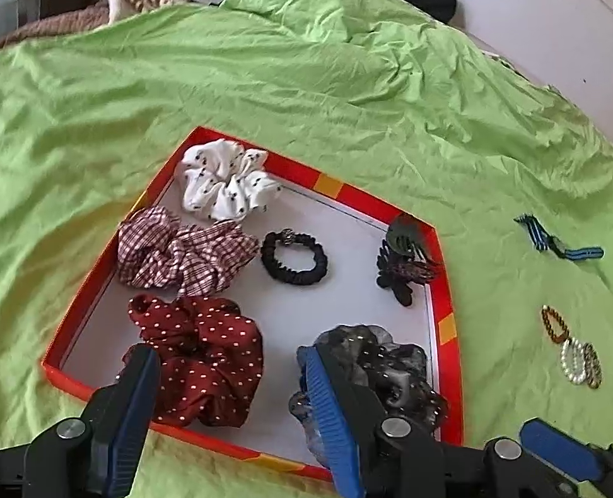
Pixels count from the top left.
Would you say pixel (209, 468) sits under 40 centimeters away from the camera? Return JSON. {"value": true}
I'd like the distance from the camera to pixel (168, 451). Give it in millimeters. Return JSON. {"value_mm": 179}
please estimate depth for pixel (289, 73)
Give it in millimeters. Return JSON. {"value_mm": 540}
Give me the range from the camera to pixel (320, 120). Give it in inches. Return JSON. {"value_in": 20.0}
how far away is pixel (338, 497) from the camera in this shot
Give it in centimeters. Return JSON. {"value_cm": 19.2}
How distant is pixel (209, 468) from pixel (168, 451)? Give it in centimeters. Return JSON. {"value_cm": 2.4}
